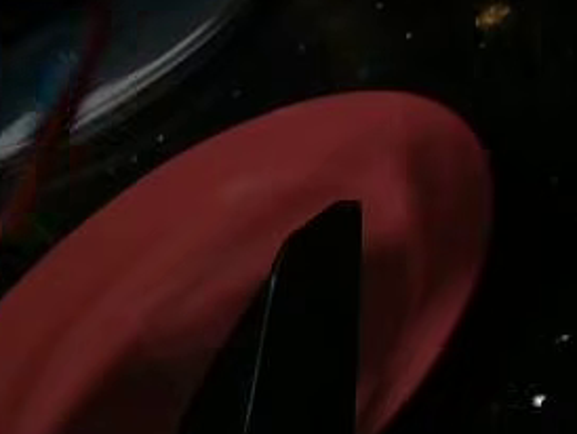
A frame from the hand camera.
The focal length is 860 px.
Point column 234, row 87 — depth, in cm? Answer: 49.8 cm
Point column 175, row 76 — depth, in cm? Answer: 55.1 cm
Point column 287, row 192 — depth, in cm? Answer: 34.9 cm
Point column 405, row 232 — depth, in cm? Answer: 27.8 cm
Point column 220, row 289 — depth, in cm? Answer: 32.5 cm
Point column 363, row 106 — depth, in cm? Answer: 33.7 cm
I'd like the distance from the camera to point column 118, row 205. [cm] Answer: 39.0 cm
